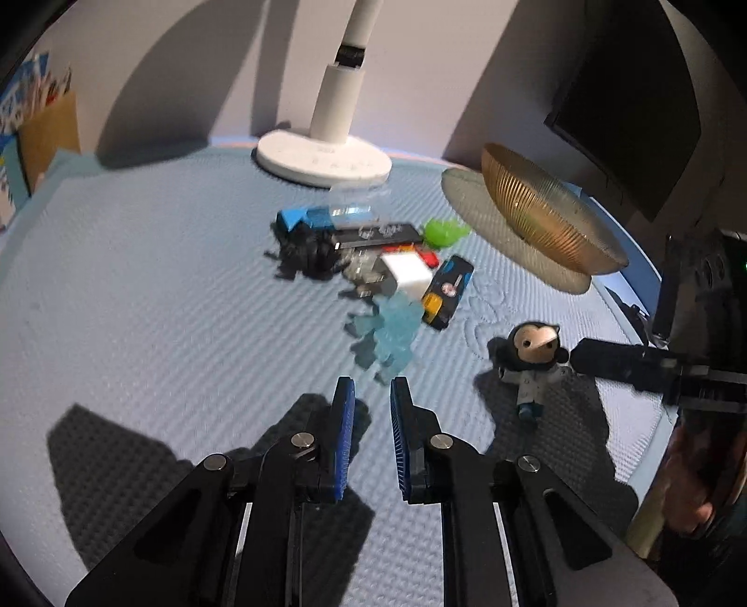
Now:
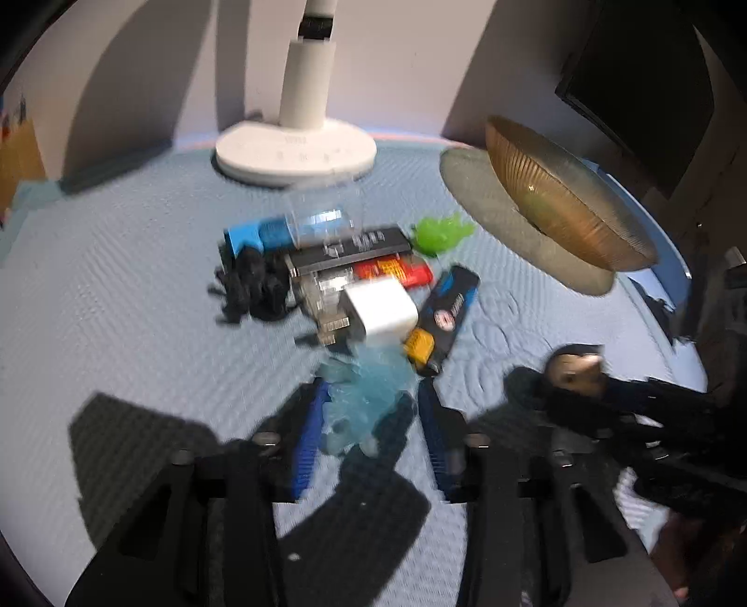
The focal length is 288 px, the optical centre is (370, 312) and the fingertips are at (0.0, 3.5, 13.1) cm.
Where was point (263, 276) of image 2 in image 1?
[316, 245]
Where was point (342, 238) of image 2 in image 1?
[373, 227]
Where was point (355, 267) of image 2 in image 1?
[382, 247]
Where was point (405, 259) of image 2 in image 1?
[417, 247]
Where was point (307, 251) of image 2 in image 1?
[346, 233]
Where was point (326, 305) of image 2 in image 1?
[362, 270]
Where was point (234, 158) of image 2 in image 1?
[276, 158]
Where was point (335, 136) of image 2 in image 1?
[357, 150]
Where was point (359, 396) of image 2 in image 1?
[384, 334]
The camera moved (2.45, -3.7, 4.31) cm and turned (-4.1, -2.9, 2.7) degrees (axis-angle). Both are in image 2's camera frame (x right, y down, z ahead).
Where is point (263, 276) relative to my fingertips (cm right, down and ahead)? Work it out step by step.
Same point in image 1: (316, 245)
Lens distortion: small
Without the rotation = (316, 245) rotated by (4.1, 2.9, -2.7) degrees = (326, 226)
Shift in x = 326 - 263 = 63 px
Pixels from centre = 326 - 370 = -44 px
Depth = (focal length × move right - pixels from centre × move ahead) / shift = (288 × 2.45 - (-44) × 4.31) / 63 = (705.6 - (-189.64)) / 63 = 895.24 / 63 = 14.2 cm
Right of the camera ≈ -5.6 cm
Down from the camera ≈ -1.8 cm
From the fingertips = (right, down, depth) - fingertips = (-5.6, -1.8, 14.2) - (0.0, 3.5, 13.1) = (-5.6, -5.3, 1.1) cm
Would the fingertips close on that exact spot? no
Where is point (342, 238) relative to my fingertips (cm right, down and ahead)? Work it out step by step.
Same point in image 1: (373, 227)
Lens distortion: small
Without the rotation = (373, 227) rotated by (4.1, 2.9, -2.7) degrees = (383, 204)
Shift in x = 383 - 342 = 41 px
Pixels from centre = 383 - 370 = 13 px
Depth = (focal length × move right - pixels from centre × move ahead) / shift = (288 × 2.45 - 13 × 4.31) / 41 = (705.6 - 56.03) / 41 = 649.57 / 41 = 15.8 cm
Right of the camera = (x - centre x) × depth / focal length = (342 - 370) × 15.8 / 288 = -1.5 cm
Down from the camera = (y - centre y) × depth / focal length = (238 - 312) × 15.8 / 288 = -4.1 cm
From the fingertips = (right, down, depth) - fingertips = (-1.5, -4.1, 15.8) - (0.0, 3.5, 13.1) = (-1.5, -7.6, 2.7) cm
Would the fingertips close on that exact spot? no
